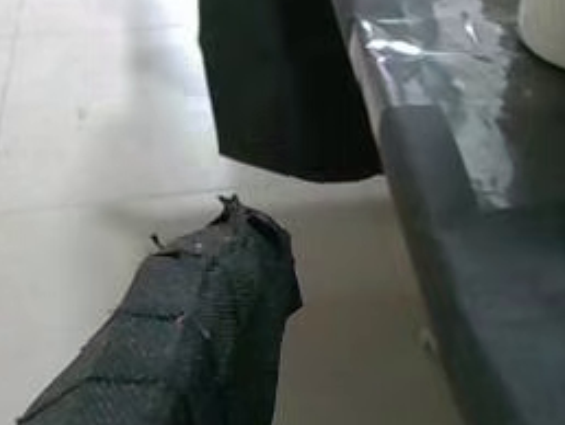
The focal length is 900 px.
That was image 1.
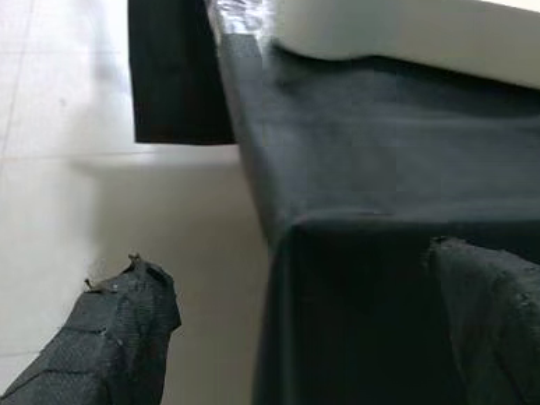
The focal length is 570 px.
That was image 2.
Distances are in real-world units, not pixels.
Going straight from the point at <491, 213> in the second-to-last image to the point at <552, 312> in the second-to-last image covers 4 cm.
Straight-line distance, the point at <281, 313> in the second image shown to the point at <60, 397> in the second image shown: 12 cm.
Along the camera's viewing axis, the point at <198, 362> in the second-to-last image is 8 cm out.
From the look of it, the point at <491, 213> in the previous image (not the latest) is 23 cm from the camera.
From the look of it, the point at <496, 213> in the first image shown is 23 cm from the camera.
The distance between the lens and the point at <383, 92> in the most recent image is 25 cm.
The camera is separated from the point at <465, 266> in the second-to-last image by 21 cm.
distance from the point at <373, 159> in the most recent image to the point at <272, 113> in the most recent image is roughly 5 cm
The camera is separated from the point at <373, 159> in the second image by 21 cm.
